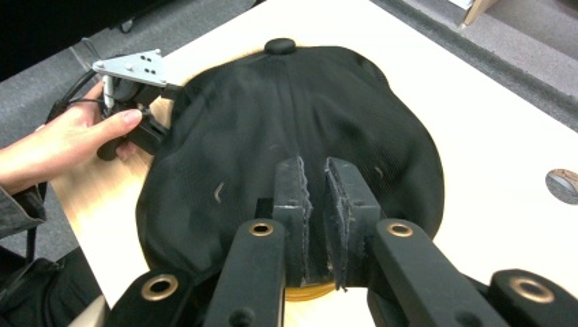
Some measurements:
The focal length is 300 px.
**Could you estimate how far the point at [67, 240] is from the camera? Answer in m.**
1.020

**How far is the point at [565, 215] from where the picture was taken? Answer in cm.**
36.0

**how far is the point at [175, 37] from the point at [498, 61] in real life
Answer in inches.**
55.6

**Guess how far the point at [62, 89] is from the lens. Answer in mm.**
1304

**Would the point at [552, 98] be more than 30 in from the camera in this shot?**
Yes.

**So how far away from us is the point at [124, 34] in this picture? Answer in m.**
1.400

